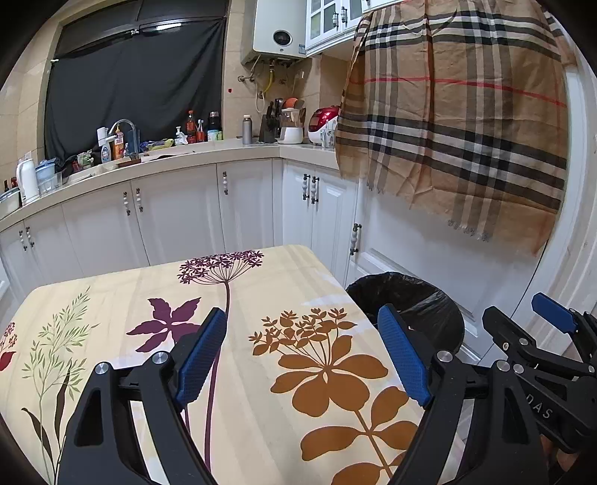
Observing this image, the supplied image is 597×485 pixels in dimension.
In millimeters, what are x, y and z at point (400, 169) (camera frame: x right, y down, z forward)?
(237, -196, 491)

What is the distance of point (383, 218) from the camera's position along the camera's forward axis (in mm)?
659

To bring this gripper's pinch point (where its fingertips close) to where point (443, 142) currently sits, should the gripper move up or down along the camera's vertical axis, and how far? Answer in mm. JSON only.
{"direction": "up", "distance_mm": 261}

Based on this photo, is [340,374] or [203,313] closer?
[340,374]

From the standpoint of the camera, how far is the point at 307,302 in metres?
0.334

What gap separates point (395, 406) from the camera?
0.184 metres

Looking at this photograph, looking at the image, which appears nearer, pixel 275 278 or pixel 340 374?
pixel 340 374

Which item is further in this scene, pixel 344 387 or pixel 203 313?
pixel 203 313

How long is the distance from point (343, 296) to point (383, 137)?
428 millimetres

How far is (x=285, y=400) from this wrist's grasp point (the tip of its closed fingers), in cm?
13.7

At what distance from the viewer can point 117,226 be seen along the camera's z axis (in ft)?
2.789

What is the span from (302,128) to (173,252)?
40.79 inches

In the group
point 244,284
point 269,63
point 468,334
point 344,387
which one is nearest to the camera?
point 344,387

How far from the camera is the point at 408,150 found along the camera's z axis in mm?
457

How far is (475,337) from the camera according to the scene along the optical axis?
0.432m

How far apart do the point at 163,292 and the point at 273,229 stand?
3.333 ft

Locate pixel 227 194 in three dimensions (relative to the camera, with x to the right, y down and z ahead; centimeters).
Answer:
(-37.6, -28.2, 109.8)

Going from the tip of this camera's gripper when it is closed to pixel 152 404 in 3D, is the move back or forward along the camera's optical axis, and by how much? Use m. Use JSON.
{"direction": "back", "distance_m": 0.083}

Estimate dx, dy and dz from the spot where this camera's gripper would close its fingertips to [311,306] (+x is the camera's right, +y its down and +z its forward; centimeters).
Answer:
(1.4, 4.7, 19.6)

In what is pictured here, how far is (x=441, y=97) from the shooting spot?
1.082 feet

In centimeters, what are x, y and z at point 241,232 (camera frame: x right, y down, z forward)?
(-33.5, -9.7, 123.7)

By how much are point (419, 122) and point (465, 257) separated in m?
0.329

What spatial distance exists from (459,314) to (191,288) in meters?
0.528

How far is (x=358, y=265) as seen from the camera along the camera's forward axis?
2.661ft

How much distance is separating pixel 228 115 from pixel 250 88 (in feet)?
0.867

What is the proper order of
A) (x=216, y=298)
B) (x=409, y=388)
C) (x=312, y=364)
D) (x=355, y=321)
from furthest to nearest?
(x=216, y=298), (x=355, y=321), (x=312, y=364), (x=409, y=388)

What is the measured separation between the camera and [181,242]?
1076 mm
